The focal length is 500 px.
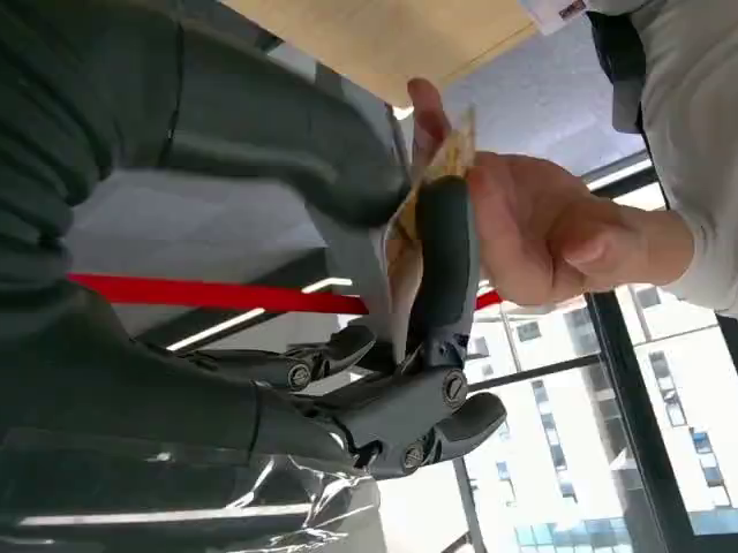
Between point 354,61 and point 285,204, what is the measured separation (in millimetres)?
2086

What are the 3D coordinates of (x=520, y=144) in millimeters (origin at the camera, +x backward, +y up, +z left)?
(-2457, 666, -766)

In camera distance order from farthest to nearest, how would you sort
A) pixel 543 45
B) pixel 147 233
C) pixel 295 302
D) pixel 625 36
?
pixel 147 233
pixel 543 45
pixel 295 302
pixel 625 36

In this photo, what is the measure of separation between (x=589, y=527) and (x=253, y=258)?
2827 millimetres

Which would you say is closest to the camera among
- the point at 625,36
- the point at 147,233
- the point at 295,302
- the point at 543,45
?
the point at 625,36

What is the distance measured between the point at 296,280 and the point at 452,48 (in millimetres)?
3029

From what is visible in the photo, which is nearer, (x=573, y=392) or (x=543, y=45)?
(x=543, y=45)

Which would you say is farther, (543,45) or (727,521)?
(727,521)

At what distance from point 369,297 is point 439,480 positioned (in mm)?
2679

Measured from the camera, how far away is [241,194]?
7.732 feet

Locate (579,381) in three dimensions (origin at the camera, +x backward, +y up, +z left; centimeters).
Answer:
(-331.2, -72.9, -145.4)

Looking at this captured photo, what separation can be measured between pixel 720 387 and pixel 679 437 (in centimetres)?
37.7

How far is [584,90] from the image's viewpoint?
2.08 metres

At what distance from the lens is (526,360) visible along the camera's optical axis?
3.60m

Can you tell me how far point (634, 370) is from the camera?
2.88m

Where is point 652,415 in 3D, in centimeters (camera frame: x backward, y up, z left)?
(-280.6, -83.0, -168.6)

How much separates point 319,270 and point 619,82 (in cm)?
273.9

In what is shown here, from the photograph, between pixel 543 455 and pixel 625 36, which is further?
pixel 543 455

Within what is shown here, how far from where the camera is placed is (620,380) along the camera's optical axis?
2.89 metres

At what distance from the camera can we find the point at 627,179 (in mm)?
3083

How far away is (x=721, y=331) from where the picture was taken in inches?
106.08

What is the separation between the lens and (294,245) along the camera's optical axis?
3.18 meters

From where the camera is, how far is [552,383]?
11.260 feet
